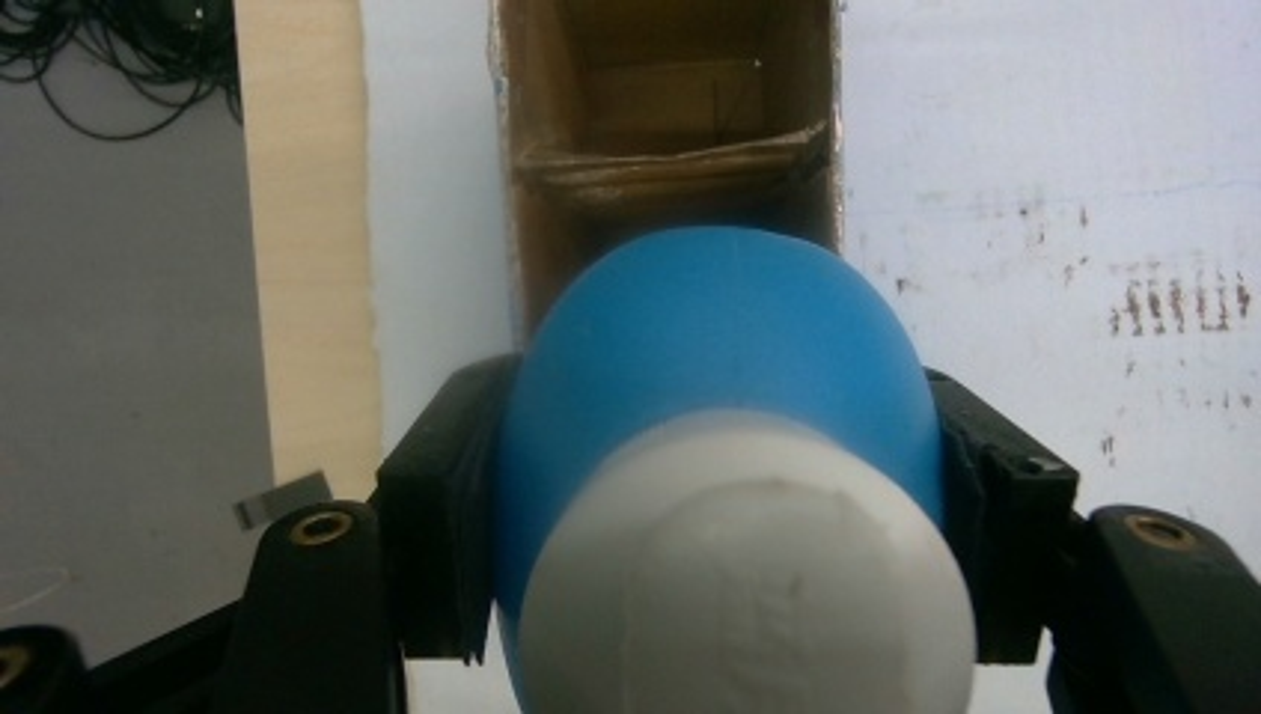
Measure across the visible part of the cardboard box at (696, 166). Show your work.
True size ~ 10.4 cm
Endpoints: (507, 166), (837, 166)
Size in pixels = 837 - 507 = 330 px
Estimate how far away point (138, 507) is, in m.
1.134
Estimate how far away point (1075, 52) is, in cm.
34.5
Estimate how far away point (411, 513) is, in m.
0.073
